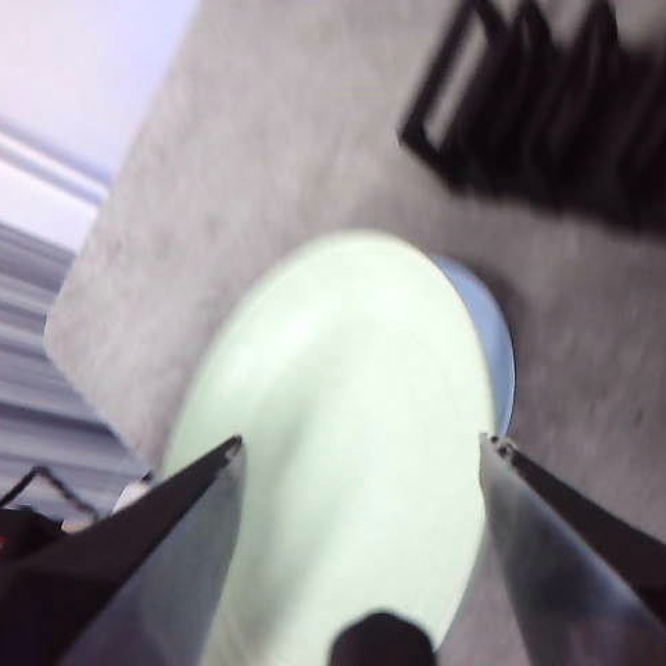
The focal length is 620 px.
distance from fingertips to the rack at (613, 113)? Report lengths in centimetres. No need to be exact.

38cm

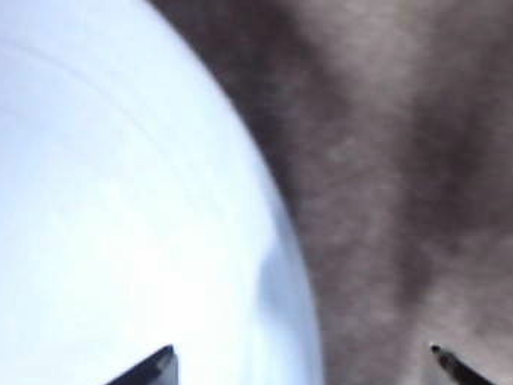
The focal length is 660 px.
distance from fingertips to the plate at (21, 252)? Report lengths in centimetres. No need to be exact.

8cm

